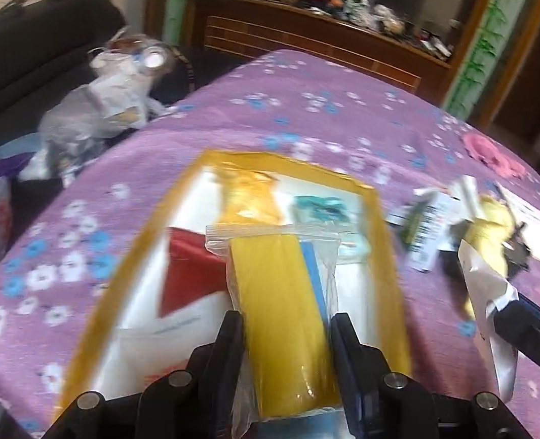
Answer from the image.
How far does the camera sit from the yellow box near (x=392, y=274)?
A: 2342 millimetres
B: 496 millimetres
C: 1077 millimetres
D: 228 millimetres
D: 228 millimetres
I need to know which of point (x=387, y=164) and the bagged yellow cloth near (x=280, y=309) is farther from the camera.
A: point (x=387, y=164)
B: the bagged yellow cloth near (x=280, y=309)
A: point (x=387, y=164)
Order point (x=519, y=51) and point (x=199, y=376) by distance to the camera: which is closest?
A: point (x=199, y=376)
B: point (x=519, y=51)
A: point (x=199, y=376)
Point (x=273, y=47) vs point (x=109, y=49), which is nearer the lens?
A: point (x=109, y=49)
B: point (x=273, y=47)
A: point (x=109, y=49)
